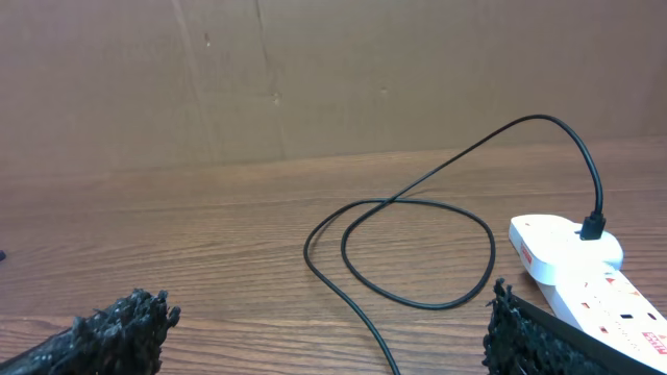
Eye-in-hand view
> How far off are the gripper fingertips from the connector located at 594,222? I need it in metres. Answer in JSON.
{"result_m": 0.276}
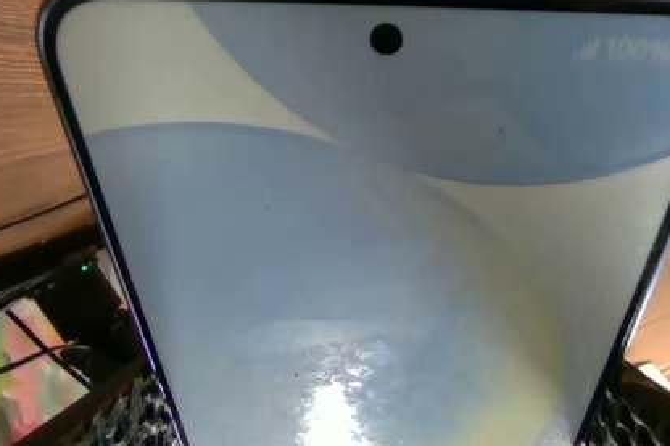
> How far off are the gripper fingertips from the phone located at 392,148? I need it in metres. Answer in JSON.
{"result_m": 0.052}
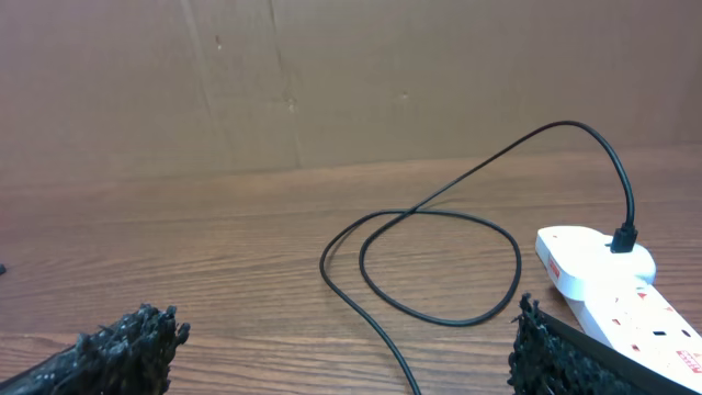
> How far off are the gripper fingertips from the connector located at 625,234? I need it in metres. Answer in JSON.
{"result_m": 0.276}
